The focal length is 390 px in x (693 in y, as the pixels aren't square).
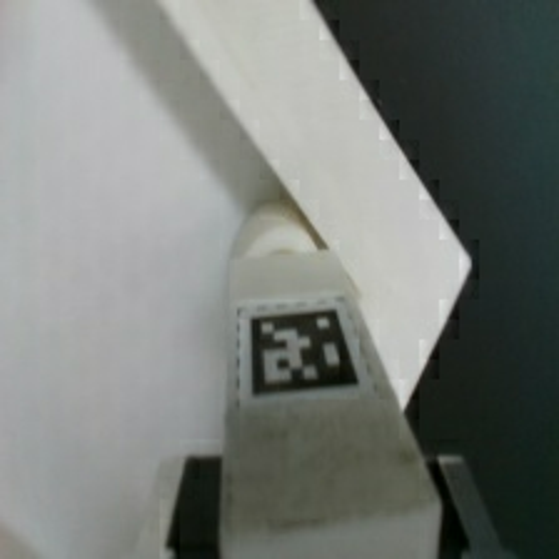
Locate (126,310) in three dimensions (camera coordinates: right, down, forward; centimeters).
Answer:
(-5.9, 0.7, 14.7)

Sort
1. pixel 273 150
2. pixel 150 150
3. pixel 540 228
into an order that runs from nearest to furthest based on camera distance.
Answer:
pixel 273 150 < pixel 150 150 < pixel 540 228

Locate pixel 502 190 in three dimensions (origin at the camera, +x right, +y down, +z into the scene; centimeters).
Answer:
(8.8, -1.9, 15.9)

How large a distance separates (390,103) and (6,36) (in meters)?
0.132

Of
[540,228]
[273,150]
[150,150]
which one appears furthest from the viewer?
[540,228]

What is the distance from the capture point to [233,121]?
141 millimetres

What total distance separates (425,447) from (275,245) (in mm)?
92

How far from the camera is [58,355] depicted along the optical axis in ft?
0.480

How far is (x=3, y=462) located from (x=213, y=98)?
111 mm

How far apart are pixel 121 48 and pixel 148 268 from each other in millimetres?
44

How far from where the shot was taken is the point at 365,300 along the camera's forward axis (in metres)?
0.128

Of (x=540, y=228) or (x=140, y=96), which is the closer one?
(x=140, y=96)

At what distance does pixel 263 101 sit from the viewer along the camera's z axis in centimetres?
11.5

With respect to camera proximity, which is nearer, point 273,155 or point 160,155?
point 273,155

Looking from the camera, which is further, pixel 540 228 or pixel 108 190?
pixel 540 228

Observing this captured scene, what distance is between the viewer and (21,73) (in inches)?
5.11

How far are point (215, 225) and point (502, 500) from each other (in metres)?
0.148

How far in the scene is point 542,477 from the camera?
18.3 cm

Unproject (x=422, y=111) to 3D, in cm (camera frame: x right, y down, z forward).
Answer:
(5.3, -3.5, 15.0)

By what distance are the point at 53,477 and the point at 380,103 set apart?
14.9cm

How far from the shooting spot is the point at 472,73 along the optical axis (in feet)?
0.491

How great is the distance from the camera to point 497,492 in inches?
7.14

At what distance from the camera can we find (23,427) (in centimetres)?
14.9
